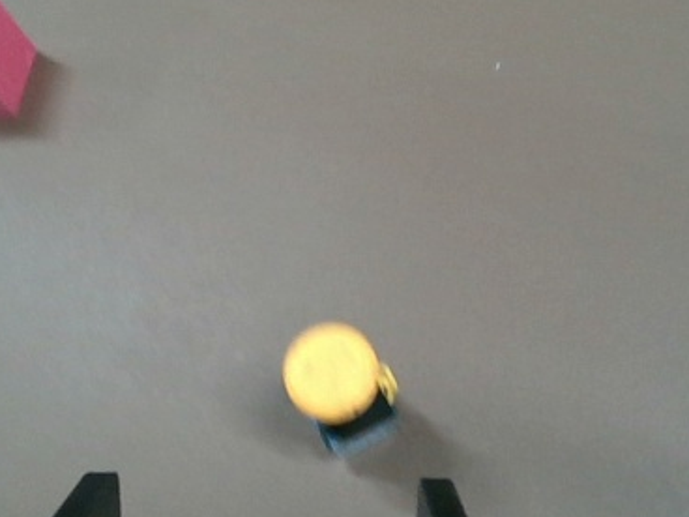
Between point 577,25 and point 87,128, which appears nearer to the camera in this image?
point 577,25

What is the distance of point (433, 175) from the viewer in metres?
0.410

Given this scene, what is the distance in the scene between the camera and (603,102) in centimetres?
41.2

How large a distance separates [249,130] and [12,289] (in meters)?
0.172

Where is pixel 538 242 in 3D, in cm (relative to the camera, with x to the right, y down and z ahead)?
(10.1, -0.8, 38.2)

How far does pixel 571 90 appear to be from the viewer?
418 millimetres

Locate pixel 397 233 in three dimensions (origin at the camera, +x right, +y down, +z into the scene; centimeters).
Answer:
(2.9, -1.4, 39.8)

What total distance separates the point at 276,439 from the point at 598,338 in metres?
0.165

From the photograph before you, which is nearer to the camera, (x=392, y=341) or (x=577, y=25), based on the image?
(x=392, y=341)

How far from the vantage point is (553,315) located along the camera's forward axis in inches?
14.33

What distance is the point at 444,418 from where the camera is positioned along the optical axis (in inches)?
13.81

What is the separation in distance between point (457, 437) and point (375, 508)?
0.168ft

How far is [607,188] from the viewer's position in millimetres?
389

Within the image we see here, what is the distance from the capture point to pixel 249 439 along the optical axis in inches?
14.28

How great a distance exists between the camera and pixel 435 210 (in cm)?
40.0

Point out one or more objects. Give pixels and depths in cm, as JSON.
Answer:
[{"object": "button", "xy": [334, 377], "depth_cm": 28.9}]

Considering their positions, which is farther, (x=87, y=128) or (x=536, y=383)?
(x=87, y=128)

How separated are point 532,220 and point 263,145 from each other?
0.540 ft
